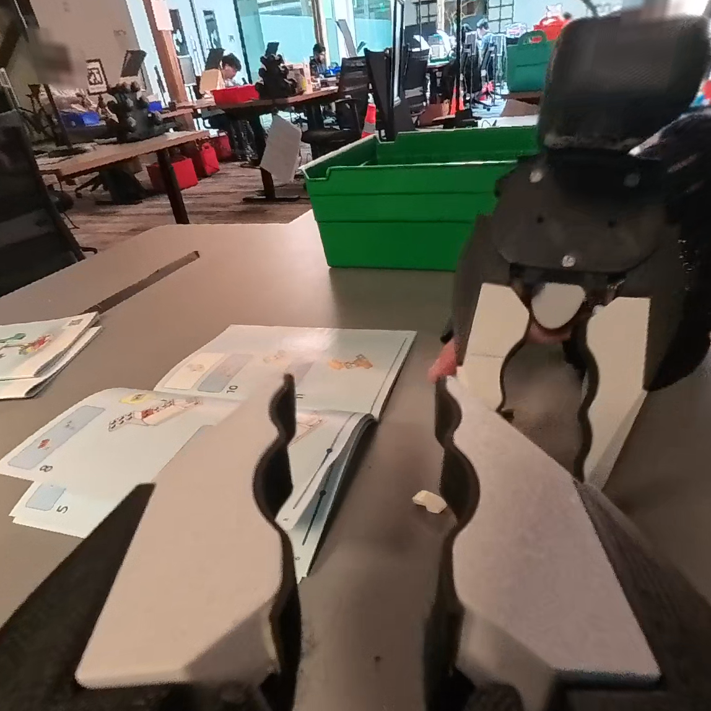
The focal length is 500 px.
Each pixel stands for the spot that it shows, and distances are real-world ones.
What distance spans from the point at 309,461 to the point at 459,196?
0.329m

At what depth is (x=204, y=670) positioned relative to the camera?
0.058 m

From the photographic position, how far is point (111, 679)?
0.188ft

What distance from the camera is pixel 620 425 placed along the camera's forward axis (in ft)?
0.701

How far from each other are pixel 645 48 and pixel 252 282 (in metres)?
0.454

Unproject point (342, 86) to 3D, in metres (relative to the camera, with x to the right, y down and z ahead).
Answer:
(-0.097, -2.244, 4.703)

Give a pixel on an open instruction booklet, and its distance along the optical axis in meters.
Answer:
[194, 409], 0.297 meters

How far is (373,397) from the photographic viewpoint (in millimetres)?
331

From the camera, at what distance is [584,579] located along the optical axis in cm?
6.9

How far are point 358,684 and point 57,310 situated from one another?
20.56 inches

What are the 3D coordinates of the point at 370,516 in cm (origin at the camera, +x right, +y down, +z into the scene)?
(0.8, 8.2, 24.1)

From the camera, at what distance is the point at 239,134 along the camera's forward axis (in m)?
5.440

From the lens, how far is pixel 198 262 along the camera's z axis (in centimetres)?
65.4

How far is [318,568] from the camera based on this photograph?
0.216 metres
